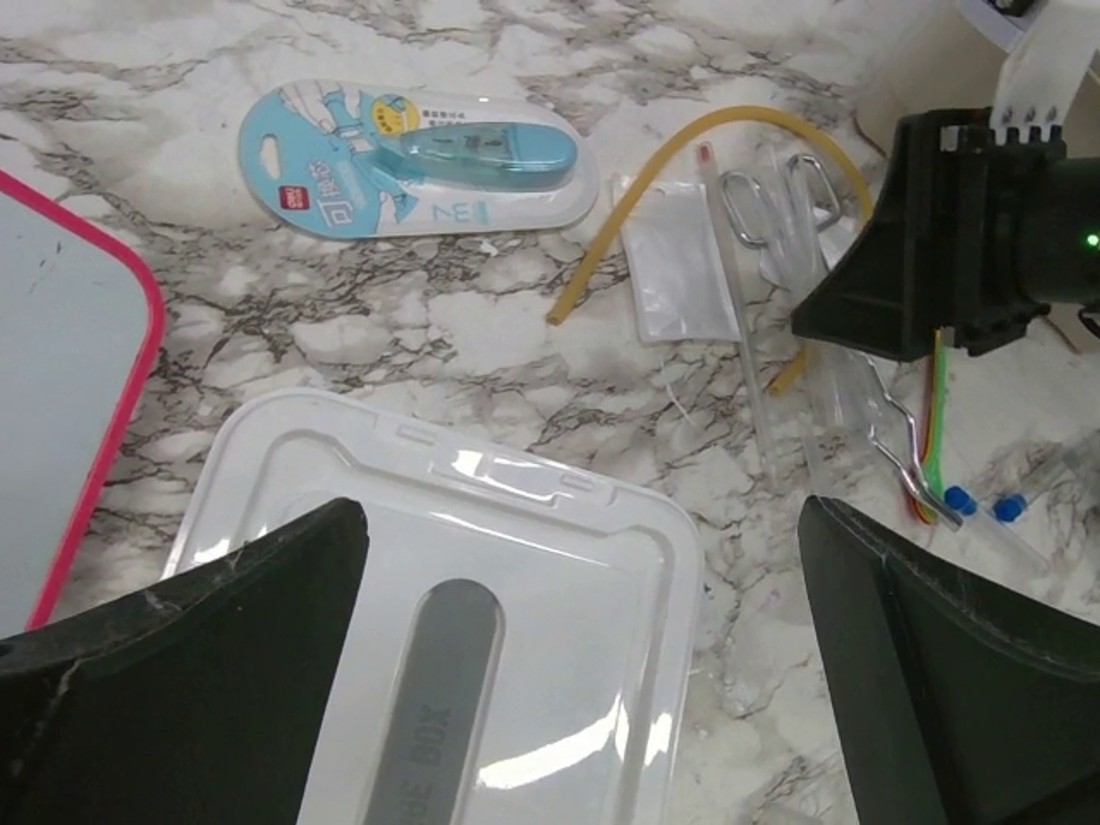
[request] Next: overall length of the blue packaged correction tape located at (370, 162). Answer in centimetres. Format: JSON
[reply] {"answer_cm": 16.8}
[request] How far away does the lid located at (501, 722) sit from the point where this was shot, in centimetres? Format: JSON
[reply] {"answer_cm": 29.4}
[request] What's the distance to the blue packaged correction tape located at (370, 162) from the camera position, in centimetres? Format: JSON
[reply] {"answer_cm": 34.5}
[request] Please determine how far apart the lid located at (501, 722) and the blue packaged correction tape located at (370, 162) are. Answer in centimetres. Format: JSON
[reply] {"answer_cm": 25.5}
